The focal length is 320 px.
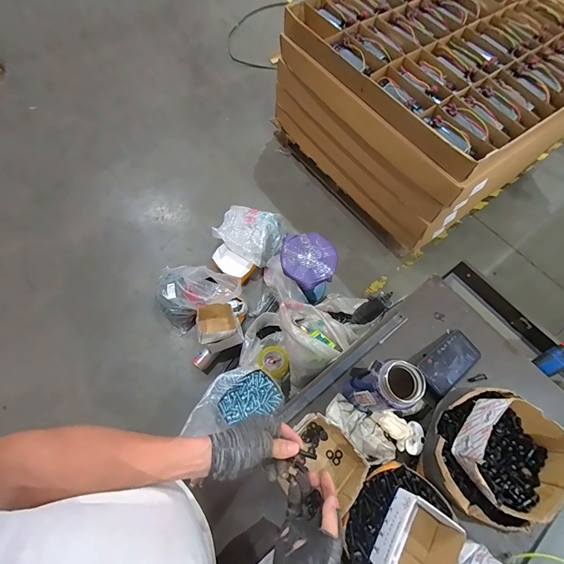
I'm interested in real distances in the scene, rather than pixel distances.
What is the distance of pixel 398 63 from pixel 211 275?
1102mm

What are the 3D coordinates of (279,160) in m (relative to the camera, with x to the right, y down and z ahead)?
(-0.015, -0.700, 1.800)

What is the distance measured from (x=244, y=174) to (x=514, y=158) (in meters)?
1.248

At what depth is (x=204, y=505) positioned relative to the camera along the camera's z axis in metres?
0.587

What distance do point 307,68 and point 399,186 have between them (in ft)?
2.179

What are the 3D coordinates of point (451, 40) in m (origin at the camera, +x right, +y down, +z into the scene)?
(0.688, -0.982, 1.271)

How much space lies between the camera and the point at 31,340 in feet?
4.233

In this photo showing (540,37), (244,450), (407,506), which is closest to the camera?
(244,450)

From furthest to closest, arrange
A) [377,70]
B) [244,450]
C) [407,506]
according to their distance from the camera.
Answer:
[377,70]
[407,506]
[244,450]

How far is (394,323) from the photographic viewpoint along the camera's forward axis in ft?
2.491

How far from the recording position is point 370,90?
1164 millimetres

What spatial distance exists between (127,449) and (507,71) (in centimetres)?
165.6

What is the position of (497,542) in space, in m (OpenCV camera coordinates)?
(0.410, 0.495, 0.624)

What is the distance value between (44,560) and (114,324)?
123.8 centimetres

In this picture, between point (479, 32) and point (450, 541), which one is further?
point (479, 32)

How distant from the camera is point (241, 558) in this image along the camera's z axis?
0.566m

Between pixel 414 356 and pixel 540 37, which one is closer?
pixel 414 356

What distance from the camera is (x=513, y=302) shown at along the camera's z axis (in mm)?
1572

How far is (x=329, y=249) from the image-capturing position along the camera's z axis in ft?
4.169

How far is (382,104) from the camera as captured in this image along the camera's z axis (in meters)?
1.155

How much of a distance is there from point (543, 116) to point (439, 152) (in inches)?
15.38

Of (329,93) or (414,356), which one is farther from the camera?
(329,93)

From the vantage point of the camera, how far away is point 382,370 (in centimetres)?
51.1
